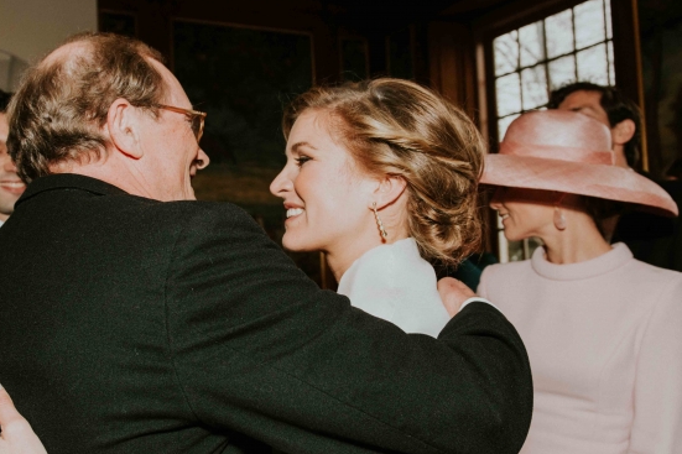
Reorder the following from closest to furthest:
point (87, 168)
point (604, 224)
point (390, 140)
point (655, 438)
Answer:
1. point (87, 168)
2. point (390, 140)
3. point (655, 438)
4. point (604, 224)

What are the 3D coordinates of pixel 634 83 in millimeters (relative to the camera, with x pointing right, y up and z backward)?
(2397, 1176, -7071)

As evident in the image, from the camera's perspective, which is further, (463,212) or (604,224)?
(604,224)

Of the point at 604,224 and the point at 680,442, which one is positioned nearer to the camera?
the point at 680,442

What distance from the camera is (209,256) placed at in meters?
1.09

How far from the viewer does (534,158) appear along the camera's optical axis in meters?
2.33

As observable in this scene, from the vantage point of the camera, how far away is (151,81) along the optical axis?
1430 millimetres

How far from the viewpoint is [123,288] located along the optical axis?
110 cm

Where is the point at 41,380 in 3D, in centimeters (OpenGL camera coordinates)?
(-41, -21, -113)

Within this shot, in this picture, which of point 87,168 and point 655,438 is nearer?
point 87,168

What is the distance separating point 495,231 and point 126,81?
7.62 meters

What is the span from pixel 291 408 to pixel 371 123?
759 mm

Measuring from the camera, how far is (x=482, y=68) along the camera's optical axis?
376 inches

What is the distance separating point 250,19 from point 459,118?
329 inches

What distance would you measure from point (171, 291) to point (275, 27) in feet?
30.0

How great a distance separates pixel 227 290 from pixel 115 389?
205mm

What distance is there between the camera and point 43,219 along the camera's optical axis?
1245 millimetres

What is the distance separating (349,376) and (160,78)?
68 cm

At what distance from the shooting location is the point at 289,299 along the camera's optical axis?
1089mm

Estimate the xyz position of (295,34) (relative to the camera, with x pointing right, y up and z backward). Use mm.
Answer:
(-552, 2306, -10027)

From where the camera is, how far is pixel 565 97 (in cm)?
332

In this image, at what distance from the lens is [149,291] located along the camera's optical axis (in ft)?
3.57

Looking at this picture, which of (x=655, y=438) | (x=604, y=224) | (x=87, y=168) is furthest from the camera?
(x=604, y=224)
